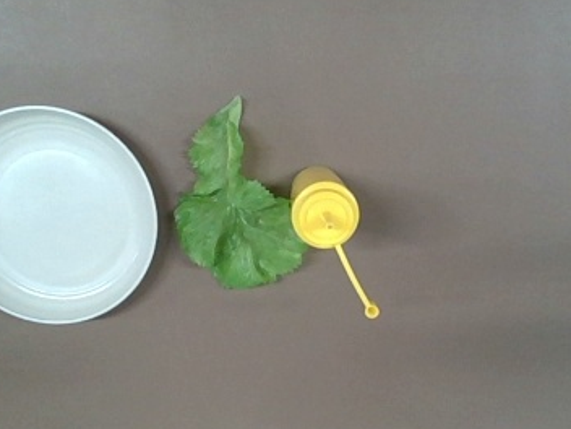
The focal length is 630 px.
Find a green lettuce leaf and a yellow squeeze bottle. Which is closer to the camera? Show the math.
Green lettuce leaf: pixel (236, 231), depth: about 57.0 cm
Yellow squeeze bottle: pixel (326, 213), depth: about 43.4 cm
Compare the depths: 43.4 < 57.0
Closer to the camera: yellow squeeze bottle
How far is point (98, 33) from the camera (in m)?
0.546
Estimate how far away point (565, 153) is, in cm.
56.7
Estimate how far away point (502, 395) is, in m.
0.624
